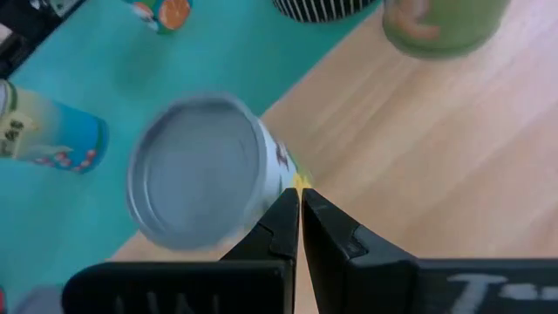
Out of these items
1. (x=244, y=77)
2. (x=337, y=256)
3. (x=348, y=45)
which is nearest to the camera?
(x=337, y=256)

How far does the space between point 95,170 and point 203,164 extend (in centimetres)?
25.8

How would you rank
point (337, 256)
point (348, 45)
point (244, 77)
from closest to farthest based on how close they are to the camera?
point (337, 256) → point (348, 45) → point (244, 77)

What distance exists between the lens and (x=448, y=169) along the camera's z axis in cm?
15.3

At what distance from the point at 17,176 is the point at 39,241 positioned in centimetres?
9.8

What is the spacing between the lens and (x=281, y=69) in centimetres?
26.4

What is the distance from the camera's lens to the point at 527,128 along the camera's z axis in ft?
0.478

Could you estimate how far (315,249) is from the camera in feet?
0.267

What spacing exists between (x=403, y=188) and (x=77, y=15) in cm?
46.0

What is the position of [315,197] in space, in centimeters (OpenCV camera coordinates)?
(1.3, 1.4, 9.5)

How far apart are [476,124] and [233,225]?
142 millimetres

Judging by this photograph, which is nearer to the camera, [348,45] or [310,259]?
[310,259]

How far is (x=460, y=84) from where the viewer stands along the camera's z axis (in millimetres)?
162

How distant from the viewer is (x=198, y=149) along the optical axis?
0.383 ft

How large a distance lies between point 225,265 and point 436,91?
0.171m

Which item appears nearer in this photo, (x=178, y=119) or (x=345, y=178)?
(x=178, y=119)

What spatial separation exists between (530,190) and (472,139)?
35 mm

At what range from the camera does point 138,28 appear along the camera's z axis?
0.340 meters

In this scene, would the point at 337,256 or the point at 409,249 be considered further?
the point at 409,249

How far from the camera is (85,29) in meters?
0.371

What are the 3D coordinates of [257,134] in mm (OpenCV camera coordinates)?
(-7, -8, 107)

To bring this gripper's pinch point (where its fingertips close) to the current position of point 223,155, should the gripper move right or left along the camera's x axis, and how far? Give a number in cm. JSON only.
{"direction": "left", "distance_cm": 3.2}

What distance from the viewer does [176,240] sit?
4.10 inches

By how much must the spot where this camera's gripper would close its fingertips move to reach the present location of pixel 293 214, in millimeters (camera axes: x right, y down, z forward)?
(-6, -2, -27)

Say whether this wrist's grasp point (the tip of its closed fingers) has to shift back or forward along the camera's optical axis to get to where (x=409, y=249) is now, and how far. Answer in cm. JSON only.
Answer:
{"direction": "forward", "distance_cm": 4.1}

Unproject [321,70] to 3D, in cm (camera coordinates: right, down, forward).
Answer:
(3.0, -5.9, 19.6)

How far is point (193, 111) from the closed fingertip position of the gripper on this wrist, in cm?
6.1
